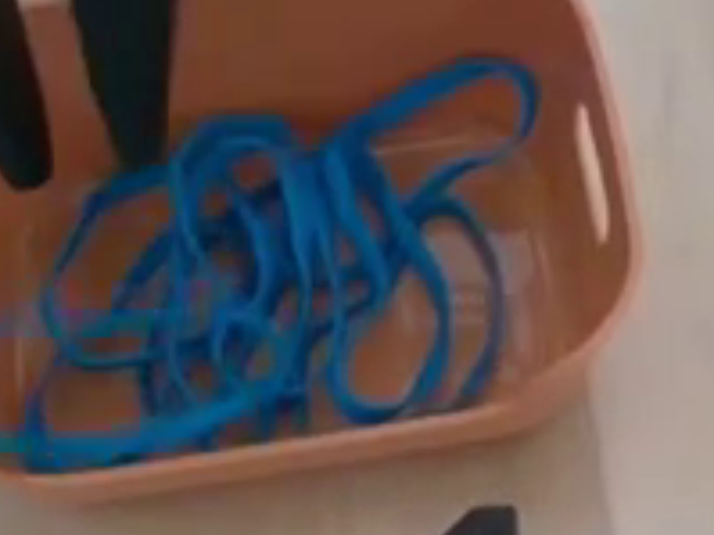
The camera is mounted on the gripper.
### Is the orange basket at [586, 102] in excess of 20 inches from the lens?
No

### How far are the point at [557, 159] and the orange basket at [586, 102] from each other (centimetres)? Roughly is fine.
Approx. 3 centimetres

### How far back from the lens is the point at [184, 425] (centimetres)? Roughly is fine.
Approx. 27 centimetres

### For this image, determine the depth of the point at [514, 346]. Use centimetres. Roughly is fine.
Approx. 27 centimetres

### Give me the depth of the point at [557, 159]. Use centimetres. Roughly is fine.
Approx. 28 centimetres

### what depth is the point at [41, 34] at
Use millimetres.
Approx. 275 millimetres

